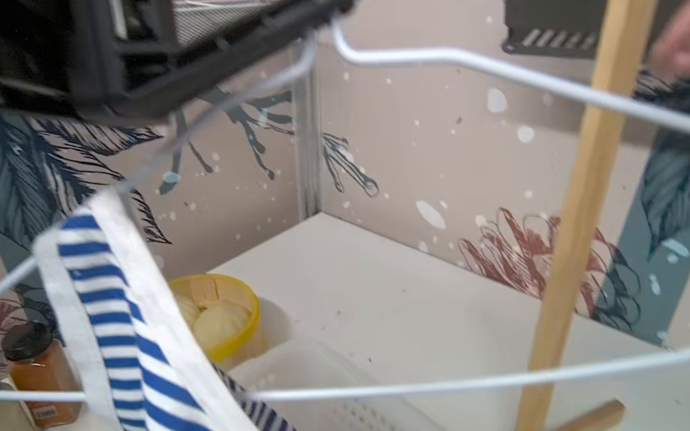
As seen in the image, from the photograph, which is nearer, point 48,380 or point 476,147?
point 48,380

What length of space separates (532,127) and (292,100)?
430mm

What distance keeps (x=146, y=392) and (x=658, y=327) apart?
687mm

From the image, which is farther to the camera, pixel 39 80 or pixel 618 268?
pixel 618 268

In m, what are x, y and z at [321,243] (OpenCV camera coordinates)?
(-0.044, 0.050, 0.805)

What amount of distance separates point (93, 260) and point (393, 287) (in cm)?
56.3

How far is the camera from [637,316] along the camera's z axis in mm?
626

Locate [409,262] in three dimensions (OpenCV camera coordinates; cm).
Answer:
(10.7, 7.7, 74.6)

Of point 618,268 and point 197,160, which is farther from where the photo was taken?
point 197,160

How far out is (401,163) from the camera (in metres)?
0.808

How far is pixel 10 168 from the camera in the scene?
536 millimetres

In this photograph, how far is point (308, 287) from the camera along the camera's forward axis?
26.91 inches

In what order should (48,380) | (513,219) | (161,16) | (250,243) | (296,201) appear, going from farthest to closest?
(296,201) > (250,243) > (513,219) > (48,380) > (161,16)

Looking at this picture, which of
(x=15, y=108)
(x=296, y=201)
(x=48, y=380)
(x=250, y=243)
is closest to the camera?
(x=15, y=108)

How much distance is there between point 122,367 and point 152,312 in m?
0.039

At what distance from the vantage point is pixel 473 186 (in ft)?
2.423

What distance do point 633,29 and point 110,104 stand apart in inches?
11.10

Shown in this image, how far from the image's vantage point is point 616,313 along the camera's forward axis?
2.105ft

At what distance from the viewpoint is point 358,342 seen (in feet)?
1.889

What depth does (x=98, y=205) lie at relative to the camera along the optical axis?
0.151m

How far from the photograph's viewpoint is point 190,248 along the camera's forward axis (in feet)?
2.511

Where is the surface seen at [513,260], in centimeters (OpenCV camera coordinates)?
(26.8, 7.1, 72.2)

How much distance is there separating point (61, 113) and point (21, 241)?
566 millimetres
